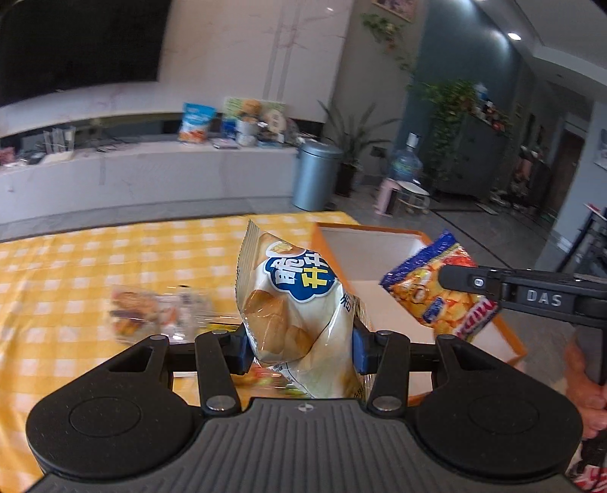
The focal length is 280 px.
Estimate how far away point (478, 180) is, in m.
2.684
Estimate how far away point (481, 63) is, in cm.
207.5
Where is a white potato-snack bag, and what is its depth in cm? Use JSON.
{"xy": [296, 308], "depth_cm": 11.4}
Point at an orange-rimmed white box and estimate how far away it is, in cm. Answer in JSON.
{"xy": [359, 254], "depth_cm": 46.6}
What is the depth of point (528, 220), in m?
3.181
